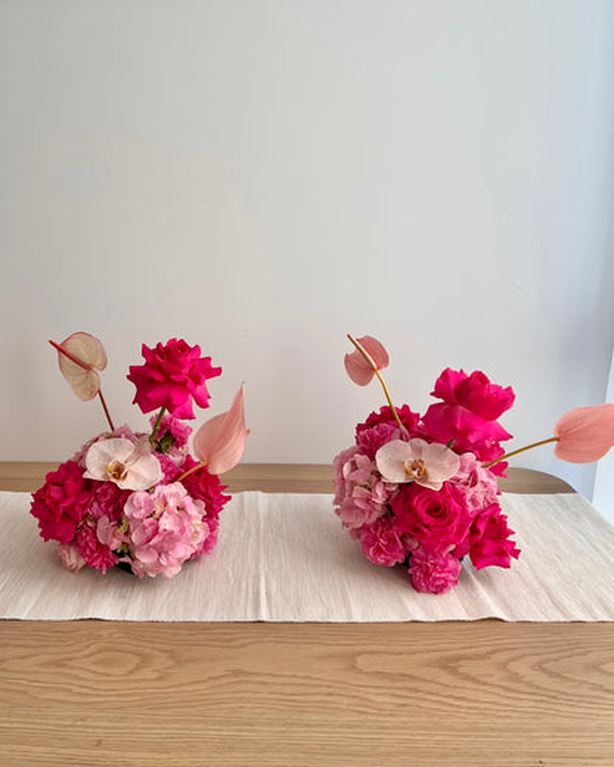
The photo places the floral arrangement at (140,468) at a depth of 1.20 m.
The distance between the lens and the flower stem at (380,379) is 1.30 m.
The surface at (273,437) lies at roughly 1.64 m from the camera.
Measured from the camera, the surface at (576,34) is 1.52 m away.
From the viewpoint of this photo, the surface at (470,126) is 1.55 m away.
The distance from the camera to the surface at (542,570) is 1.29 m.
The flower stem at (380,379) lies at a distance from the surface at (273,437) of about 0.38 m.
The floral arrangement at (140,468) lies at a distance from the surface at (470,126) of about 0.69 m.
